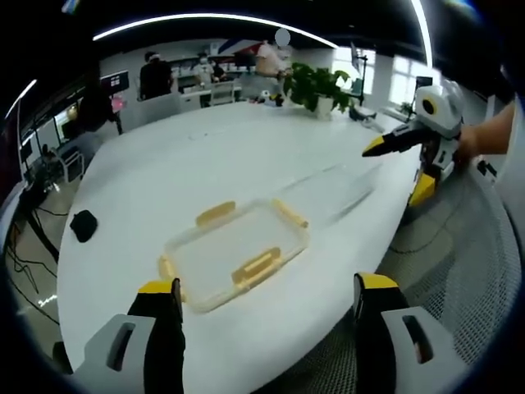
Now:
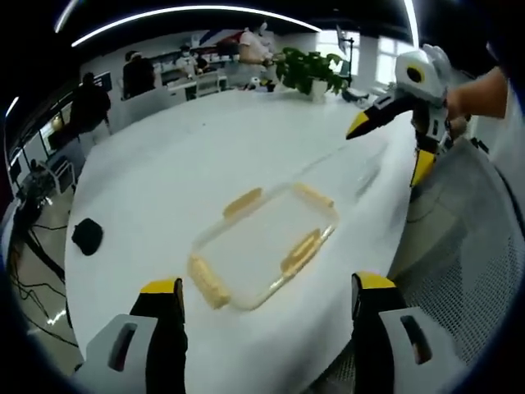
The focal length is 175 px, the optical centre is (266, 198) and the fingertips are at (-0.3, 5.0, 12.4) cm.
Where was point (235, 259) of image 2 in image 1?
[199, 265]
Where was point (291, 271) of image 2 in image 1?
[244, 284]
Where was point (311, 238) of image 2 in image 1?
[267, 256]
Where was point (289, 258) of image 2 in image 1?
[241, 271]
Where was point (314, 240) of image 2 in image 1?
[272, 259]
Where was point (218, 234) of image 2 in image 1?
[190, 240]
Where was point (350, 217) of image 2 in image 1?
[323, 238]
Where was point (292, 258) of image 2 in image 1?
[244, 272]
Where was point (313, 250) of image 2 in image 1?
[272, 268]
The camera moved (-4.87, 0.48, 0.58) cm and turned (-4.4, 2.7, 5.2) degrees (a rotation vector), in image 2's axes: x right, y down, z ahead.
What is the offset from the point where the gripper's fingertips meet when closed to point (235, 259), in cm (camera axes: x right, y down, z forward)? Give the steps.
Match in image 1: (199, 265)
Lens distortion: too large to triangulate
Depth ≈ 19.0 cm
Right of the camera ≈ -3.6 cm
Down from the camera ≈ 7.1 cm
From the fingertips = (right, down, depth) - fingertips = (-3.6, 7.1, 19.0) - (-0.3, 5.0, 12.4) = (-3.3, 2.1, 6.6) cm
Between the fingers? no
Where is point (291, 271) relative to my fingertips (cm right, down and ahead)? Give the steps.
Match in image 1: (244, 284)
Lens distortion: too large to triangulate
Depth ≈ 16.5 cm
Right of the camera ≈ 2.5 cm
Down from the camera ≈ 7.4 cm
From the fingertips = (right, down, depth) - fingertips = (2.5, 7.4, 16.5) - (-0.3, 5.0, 12.4) = (2.8, 2.4, 4.1) cm
Between the fingers? no
